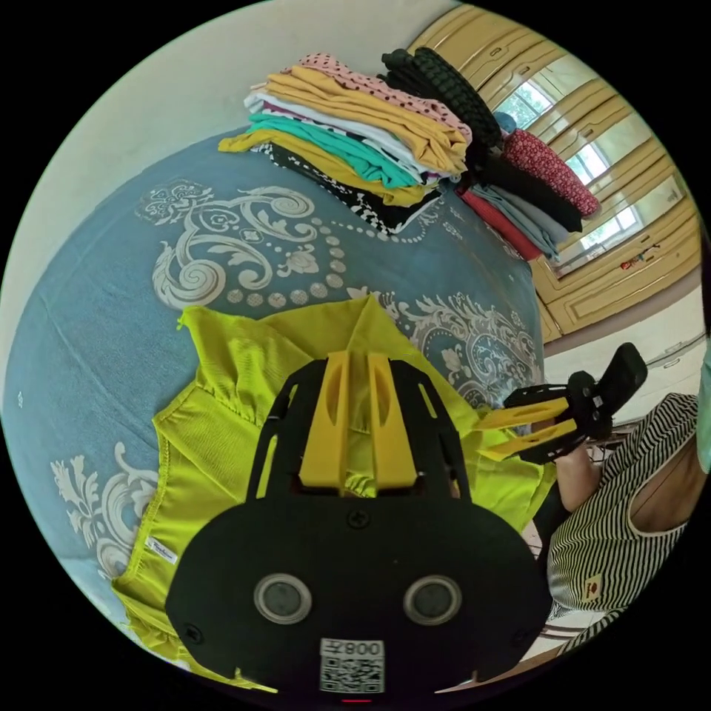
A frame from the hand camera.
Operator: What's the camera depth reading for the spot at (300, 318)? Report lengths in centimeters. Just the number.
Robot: 24.5
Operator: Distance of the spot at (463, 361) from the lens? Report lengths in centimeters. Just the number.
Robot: 35.6
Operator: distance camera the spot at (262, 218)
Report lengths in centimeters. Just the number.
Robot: 27.5
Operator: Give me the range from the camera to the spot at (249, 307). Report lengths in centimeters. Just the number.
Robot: 23.6
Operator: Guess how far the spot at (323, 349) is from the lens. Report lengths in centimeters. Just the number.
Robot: 24.5
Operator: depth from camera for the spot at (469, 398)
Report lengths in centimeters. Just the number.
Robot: 33.9
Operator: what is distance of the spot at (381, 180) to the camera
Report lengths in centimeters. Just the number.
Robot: 28.9
